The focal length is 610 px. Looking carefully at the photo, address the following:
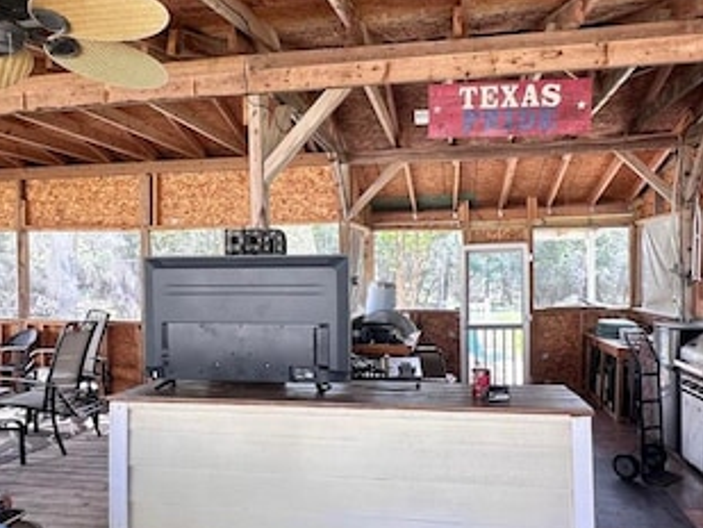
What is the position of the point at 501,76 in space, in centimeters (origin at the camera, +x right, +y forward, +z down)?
(92, 387, -115)

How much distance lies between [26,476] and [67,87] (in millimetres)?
2863

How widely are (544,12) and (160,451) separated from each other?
142 inches

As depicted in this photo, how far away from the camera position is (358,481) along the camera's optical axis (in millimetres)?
3058

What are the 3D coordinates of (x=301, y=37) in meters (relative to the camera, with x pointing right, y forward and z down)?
(-0.36, 4.39, -1.58)

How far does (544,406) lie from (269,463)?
1.42 meters

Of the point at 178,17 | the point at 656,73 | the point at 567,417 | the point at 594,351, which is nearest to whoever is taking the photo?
the point at 567,417

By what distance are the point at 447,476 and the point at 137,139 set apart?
19.7 feet

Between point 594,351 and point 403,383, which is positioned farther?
point 594,351

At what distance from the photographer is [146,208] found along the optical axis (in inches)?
315

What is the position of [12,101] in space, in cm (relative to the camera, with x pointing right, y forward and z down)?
(-237, 430, -112)

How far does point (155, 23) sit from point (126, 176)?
20.6ft

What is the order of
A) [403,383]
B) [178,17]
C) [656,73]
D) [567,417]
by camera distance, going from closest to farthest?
[567,417] → [403,383] → [178,17] → [656,73]

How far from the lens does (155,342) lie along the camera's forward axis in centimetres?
335

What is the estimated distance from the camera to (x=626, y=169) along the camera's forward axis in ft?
27.2

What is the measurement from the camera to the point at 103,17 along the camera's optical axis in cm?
219

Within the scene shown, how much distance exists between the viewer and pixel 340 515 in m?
3.08

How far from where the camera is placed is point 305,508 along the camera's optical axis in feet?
10.2

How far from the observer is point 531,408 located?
9.44 ft

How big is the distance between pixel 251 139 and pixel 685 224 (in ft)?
15.0

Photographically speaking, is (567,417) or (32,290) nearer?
(567,417)

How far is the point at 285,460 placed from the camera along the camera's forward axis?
3.13 metres
